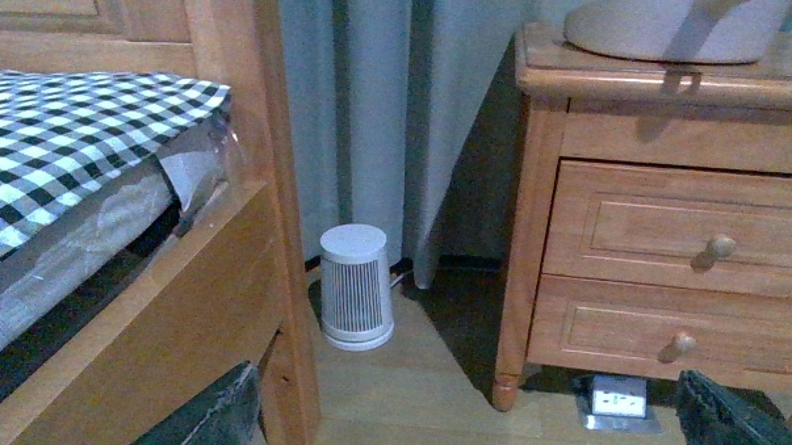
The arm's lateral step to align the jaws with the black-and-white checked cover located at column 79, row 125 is 21.9 cm left.
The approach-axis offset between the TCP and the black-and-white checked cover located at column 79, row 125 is 24.7 cm.
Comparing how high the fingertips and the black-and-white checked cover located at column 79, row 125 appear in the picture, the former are lower.
